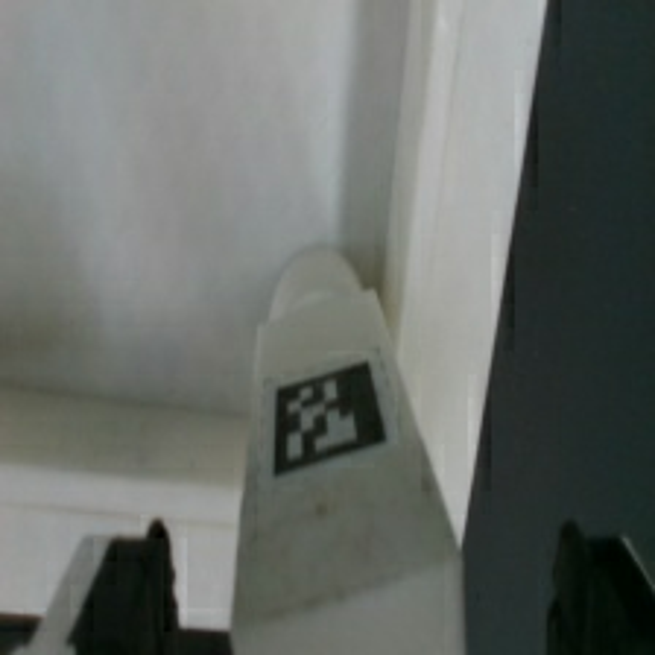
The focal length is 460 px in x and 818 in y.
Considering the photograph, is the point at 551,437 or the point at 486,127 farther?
the point at 551,437

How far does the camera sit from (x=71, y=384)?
149mm

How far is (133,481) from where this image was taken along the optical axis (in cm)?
13.3

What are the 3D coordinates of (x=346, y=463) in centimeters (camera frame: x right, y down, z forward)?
(0.2, 1.4, 8.0)

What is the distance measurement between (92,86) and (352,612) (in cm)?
11.6

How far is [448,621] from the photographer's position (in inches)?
2.59

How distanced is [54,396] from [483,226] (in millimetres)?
134

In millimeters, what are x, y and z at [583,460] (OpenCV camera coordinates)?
(95, 30, 176)

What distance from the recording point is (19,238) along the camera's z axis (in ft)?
0.454

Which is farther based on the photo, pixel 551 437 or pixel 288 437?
pixel 551 437

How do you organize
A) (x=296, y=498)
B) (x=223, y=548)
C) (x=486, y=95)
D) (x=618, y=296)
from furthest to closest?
(x=618, y=296) → (x=223, y=548) → (x=486, y=95) → (x=296, y=498)

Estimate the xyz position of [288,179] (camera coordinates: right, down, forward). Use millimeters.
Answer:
(-14, -25, 143)

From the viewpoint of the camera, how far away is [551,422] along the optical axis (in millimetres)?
171

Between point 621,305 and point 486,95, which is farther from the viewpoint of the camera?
point 621,305

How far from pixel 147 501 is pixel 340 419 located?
2.93 inches

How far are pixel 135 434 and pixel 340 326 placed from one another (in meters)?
0.074

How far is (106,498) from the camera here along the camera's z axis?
13.2 cm

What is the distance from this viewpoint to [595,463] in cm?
17.7

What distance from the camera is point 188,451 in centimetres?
14.3

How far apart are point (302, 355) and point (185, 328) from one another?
0.060 meters

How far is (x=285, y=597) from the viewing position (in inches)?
2.59

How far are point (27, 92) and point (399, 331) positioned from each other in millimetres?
112

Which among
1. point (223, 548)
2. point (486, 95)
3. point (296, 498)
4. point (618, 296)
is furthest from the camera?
point (618, 296)
